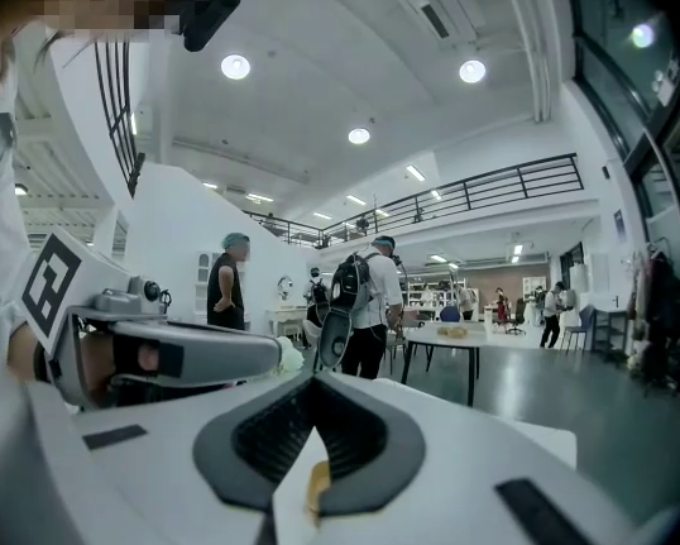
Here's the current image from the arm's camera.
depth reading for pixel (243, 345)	0.10 m
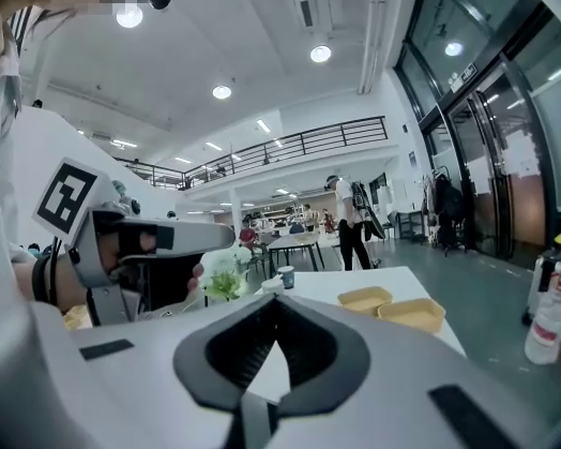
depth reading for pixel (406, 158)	3.13 m
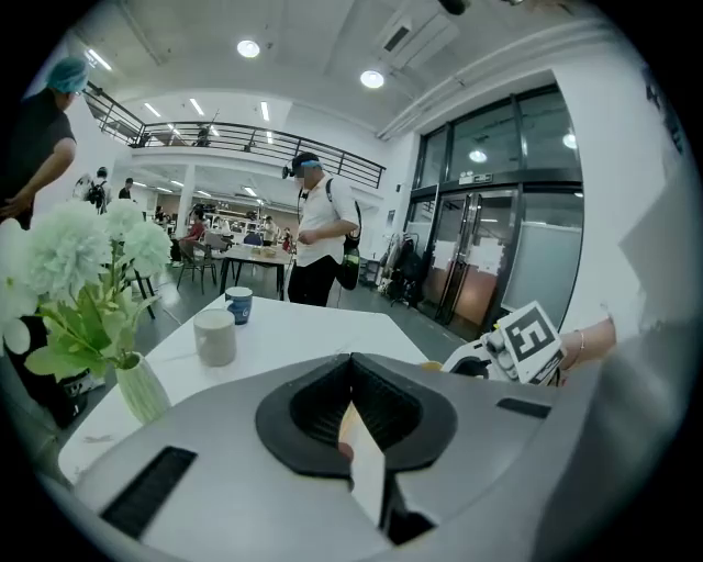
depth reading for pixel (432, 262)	3.00 m
